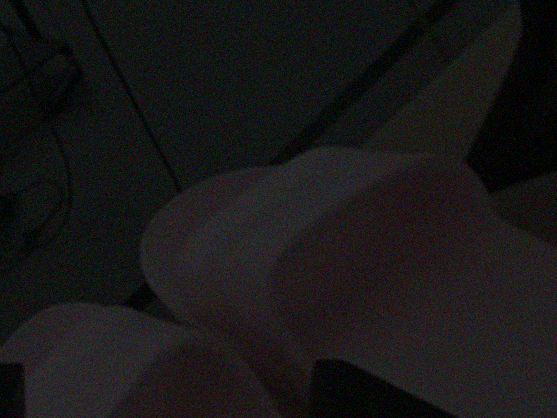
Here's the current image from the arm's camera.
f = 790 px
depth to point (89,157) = 2.5 meters
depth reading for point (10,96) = 2.8 meters
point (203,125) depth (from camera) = 2.4 meters
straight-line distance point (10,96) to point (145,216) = 1.0 meters
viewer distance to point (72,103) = 2.8 meters
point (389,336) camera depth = 0.3 meters
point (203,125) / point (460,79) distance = 2.0 meters
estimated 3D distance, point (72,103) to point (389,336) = 2.7 meters
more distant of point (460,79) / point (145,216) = point (145,216)
